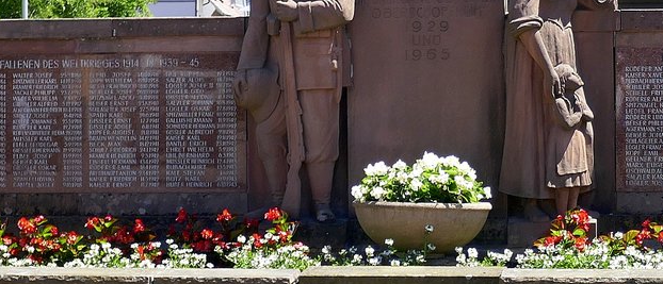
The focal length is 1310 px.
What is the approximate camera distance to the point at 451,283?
7.88 m

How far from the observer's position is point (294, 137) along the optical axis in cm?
942

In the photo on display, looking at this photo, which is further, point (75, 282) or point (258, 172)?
point (258, 172)

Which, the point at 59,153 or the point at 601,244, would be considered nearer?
the point at 601,244

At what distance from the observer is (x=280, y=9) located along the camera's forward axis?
919cm

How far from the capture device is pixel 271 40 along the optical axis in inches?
372

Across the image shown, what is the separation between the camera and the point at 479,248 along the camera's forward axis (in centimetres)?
914

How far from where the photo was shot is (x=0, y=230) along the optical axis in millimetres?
9362

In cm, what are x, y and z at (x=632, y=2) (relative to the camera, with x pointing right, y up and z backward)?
(670, 311, -2874)

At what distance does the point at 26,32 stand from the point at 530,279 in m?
4.65

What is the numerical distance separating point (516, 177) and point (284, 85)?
1.77 m

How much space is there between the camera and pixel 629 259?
8.08m

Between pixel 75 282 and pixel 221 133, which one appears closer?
pixel 75 282

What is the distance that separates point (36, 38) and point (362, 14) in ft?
8.23

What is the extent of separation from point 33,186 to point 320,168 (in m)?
2.26

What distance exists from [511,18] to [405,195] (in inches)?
62.6

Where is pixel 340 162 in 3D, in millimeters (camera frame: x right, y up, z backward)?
(68, -149, -9720)

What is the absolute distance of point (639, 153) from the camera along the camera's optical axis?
949 cm

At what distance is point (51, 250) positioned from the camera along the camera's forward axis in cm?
891

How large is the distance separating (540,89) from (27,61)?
155 inches

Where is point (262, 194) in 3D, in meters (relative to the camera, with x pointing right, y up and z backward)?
(-0.51, -0.39, -9.85)
